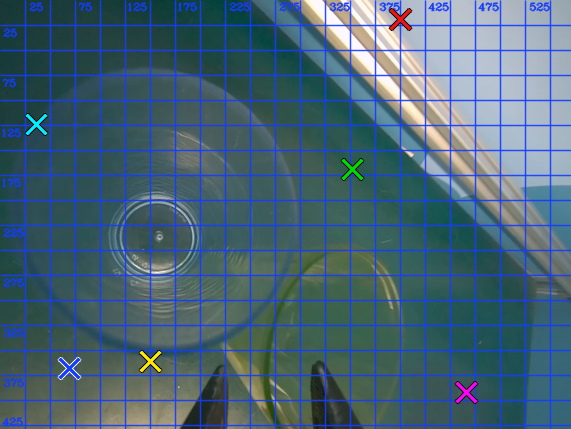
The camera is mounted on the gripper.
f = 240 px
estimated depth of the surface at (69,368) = 14.9 cm
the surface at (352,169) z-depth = 31.8 cm
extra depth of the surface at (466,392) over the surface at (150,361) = 24.0 cm
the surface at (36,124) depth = 15.7 cm
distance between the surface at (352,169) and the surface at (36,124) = 30.1 cm
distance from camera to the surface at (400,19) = 24.7 cm
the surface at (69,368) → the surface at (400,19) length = 38.4 cm
